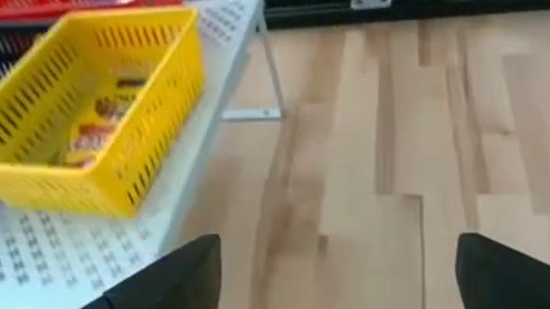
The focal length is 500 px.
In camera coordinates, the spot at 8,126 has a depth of 31.8cm.
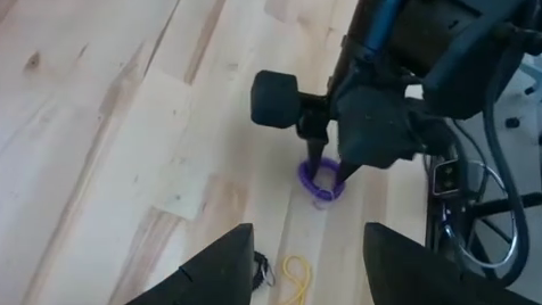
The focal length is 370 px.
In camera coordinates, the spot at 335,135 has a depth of 43.1cm.
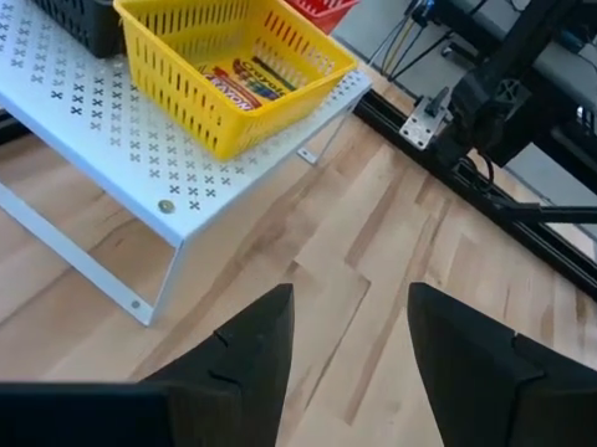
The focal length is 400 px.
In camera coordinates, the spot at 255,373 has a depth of 6.3cm.
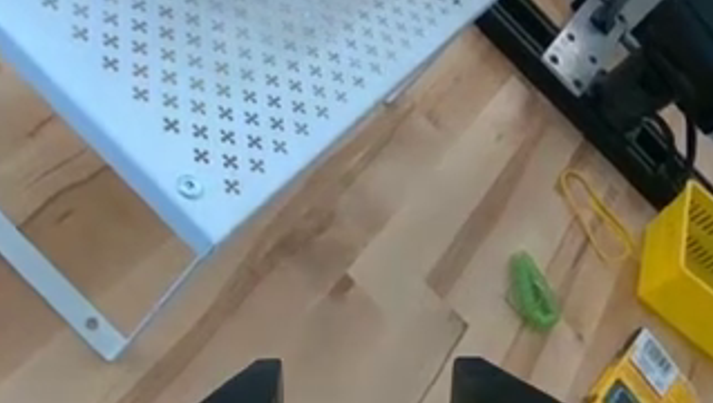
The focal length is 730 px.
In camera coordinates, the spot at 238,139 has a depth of 28.0cm.
